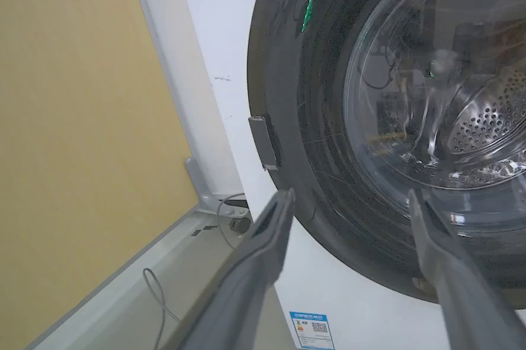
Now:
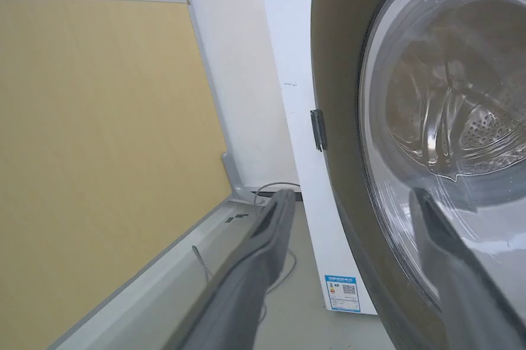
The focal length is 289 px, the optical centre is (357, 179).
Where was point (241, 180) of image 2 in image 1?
[209, 187]
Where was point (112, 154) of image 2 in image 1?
[42, 165]
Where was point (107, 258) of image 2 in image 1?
[41, 287]
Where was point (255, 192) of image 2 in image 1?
[223, 201]
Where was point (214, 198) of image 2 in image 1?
[178, 209]
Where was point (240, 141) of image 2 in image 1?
[206, 144]
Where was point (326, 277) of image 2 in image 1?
[291, 314]
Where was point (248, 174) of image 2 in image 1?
[217, 181]
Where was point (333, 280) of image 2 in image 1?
[300, 317]
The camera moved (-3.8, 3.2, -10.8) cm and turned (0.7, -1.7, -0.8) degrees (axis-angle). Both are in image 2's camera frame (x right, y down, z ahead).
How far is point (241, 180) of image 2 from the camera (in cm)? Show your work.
In image 1: (209, 187)
Lens distortion: small
Corrected for the turn = (209, 187) rotated by (-0.7, 1.7, 0.8) degrees = (219, 188)
Shift in x = 219 − 241 = -22 px
Pixels from centre = 219 − 357 = -138 px
Depth = (focal length × move right − pixels from centre × move ahead) / shift = (289 × (-3.8) − (-138) × (-10.8)) / (-22) = (-1098.2 − 1490.4) / (-22) = -2588.6 / (-22) = 117.7 cm
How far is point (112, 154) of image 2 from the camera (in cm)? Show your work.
In image 1: (42, 165)
Lens distortion: too large to triangulate
Depth ≈ 71.1 cm
